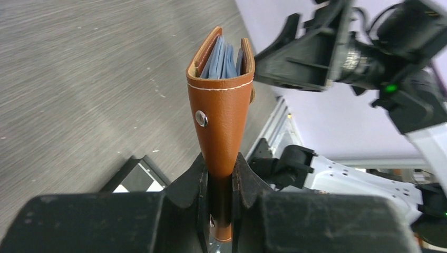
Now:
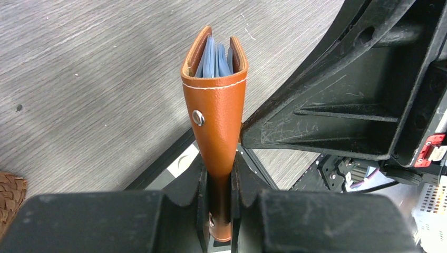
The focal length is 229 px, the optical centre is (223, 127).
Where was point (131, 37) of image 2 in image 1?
[58, 102]
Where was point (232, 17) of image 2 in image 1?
[144, 81]
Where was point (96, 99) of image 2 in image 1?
[24, 158]
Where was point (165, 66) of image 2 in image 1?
[90, 123]
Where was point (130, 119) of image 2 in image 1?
[59, 172]
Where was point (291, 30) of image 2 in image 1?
hidden
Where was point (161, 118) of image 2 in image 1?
[89, 168]
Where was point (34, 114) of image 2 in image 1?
out of view
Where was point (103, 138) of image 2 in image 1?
[31, 193]
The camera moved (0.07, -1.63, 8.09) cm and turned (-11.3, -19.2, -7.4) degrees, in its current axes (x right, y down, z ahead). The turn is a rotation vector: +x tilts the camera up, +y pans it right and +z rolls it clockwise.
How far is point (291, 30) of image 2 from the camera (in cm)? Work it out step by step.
In image 1: hidden, so can't triangulate
Depth by eye ≈ 34.2 cm
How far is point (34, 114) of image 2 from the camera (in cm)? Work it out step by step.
In image 1: out of view, so can't triangulate
Depth by eye ≈ 19.7 cm
